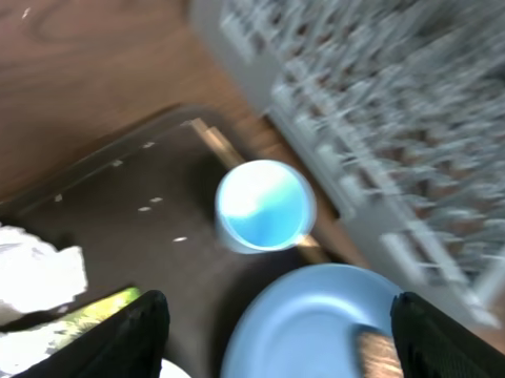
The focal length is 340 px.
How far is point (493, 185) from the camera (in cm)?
46.5
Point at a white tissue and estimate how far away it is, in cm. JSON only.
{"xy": [11, 278], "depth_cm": 25.9}
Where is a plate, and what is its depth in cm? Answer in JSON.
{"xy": [303, 320], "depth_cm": 33.7}
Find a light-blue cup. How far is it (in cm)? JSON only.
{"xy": [265, 200], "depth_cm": 33.4}
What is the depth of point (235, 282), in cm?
33.0
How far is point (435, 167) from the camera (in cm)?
44.5
